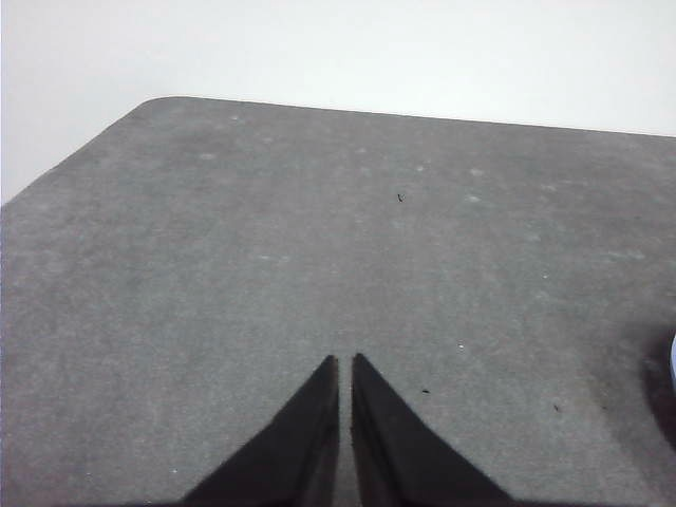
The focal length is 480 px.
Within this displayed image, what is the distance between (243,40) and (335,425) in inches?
25.80

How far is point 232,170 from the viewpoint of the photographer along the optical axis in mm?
504

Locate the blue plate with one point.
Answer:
(674, 354)

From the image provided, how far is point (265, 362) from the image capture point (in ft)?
0.92

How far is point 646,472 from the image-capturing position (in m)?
0.24

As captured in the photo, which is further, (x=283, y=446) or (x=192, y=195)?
(x=192, y=195)

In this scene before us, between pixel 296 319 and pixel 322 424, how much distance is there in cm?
22.7

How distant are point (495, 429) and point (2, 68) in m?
0.78

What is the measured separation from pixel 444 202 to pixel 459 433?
0.900 ft

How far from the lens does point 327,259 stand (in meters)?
0.38

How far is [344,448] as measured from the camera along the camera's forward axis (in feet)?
0.78

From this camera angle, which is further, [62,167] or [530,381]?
[62,167]

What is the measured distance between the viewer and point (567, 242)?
42.9 centimetres

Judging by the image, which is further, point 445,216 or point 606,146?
point 606,146

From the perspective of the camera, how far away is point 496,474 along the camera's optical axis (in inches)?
9.13

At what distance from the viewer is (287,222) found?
0.42m

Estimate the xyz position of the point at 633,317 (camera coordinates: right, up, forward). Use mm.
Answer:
(205, -45, 344)

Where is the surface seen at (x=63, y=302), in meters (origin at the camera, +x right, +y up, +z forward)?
(-0.182, -0.031, 0.311)
